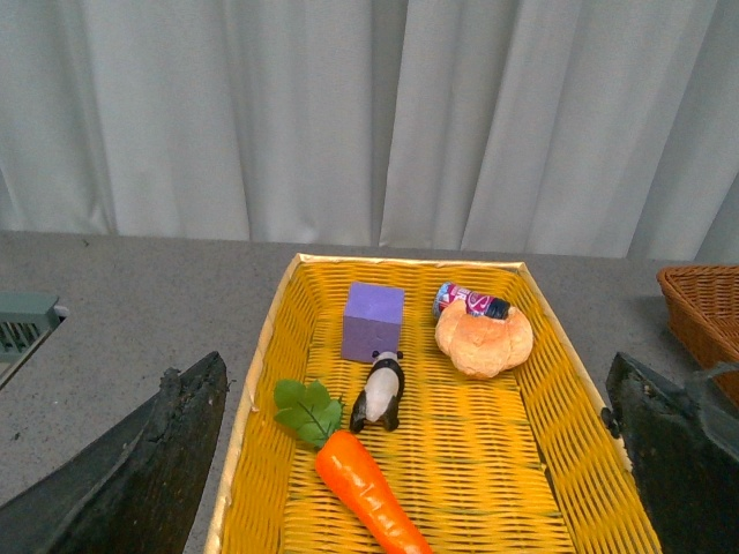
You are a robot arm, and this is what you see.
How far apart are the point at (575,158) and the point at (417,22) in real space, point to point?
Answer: Approximately 28.9 cm.
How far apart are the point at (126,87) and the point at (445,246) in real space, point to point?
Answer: Approximately 49.2 cm.
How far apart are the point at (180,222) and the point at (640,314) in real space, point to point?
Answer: Approximately 66.4 cm.
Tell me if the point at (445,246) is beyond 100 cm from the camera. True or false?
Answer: False
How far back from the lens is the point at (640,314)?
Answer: Maybe 60.3 cm.
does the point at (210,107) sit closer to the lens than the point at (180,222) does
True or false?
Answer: True
